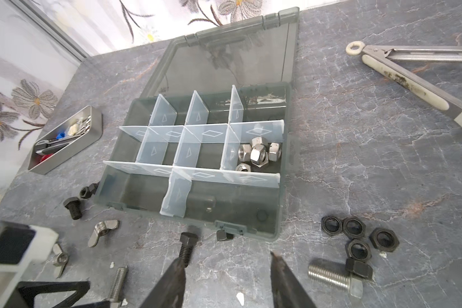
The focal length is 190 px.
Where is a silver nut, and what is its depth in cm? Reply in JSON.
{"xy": [274, 152], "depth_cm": 25.4}
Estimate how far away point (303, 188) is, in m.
0.25
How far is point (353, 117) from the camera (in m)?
0.26
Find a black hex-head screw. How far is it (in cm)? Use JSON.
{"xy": [71, 204], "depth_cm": 37.4}
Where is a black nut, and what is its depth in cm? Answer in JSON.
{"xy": [384, 239], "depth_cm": 19.9}
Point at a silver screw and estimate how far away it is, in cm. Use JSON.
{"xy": [350, 283], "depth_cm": 18.4}
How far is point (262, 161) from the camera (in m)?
0.26
